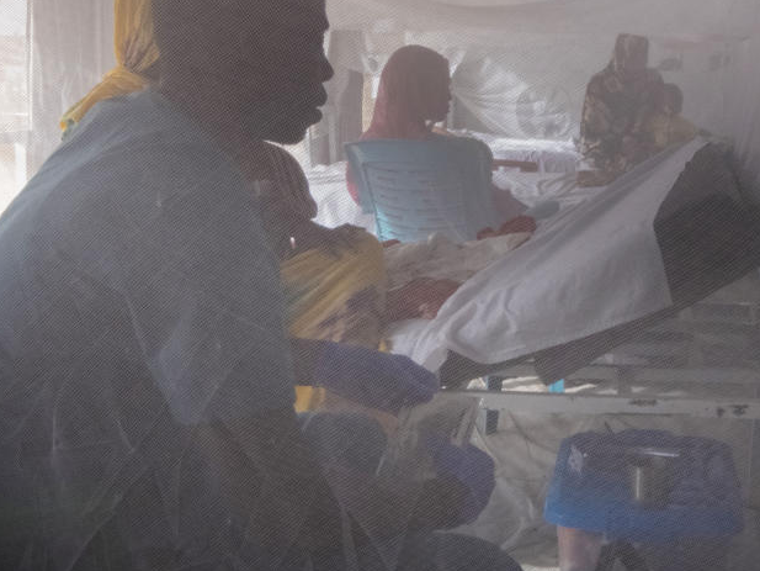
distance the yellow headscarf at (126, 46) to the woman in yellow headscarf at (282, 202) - 0.4 meters.
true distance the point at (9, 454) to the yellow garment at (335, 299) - 0.7 meters.
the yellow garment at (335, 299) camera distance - 1.8 meters.
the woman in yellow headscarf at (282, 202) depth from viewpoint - 1.9 meters.
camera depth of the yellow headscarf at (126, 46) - 1.9 meters.
